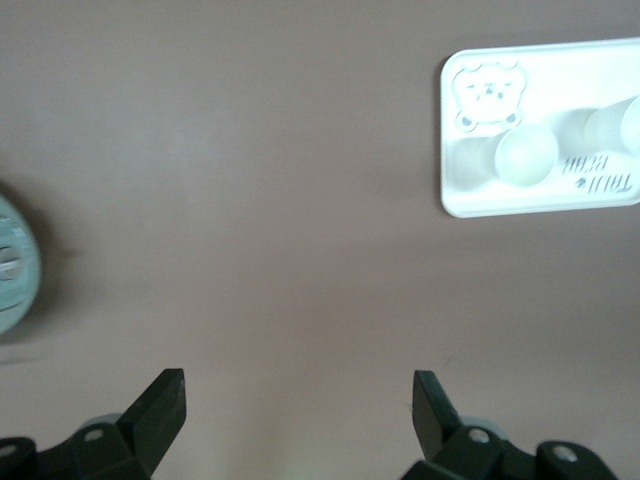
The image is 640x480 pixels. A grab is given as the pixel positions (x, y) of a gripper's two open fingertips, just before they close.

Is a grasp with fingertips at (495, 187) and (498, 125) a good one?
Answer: Yes

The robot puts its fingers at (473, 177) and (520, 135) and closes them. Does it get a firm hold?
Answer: No

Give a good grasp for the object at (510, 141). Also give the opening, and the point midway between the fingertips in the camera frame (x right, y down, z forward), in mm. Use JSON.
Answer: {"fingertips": [[510, 191], [517, 121]], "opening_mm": 90, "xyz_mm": [253, -116, 511]}

